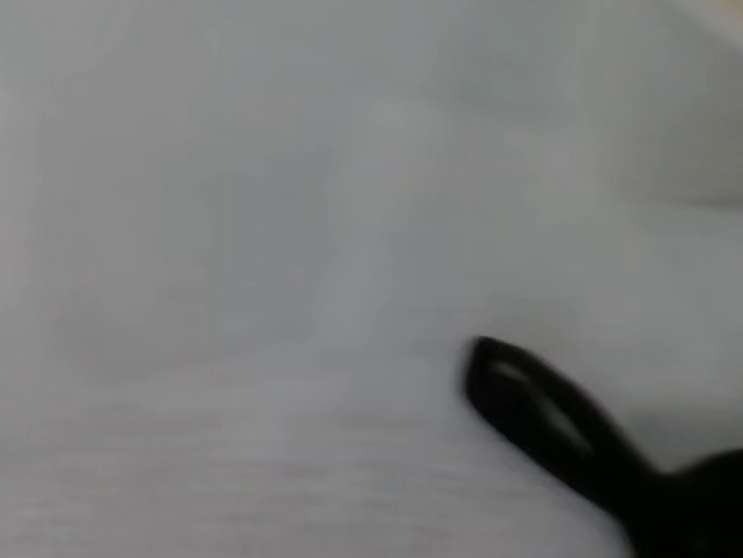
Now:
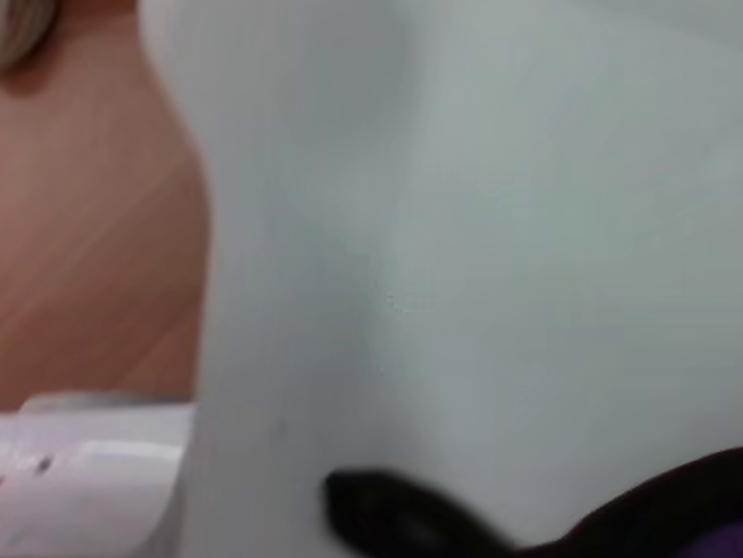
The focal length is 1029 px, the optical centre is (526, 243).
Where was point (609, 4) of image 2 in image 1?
out of view
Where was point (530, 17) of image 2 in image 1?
out of view
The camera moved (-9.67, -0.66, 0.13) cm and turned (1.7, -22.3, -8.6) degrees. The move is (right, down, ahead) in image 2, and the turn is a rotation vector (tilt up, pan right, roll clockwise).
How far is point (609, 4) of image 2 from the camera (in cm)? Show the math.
In image 1: out of view, so can't triangulate
Depth ≈ 24.7 cm
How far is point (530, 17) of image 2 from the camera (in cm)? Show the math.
In image 1: out of view, so can't triangulate
Depth ≈ 24.9 cm
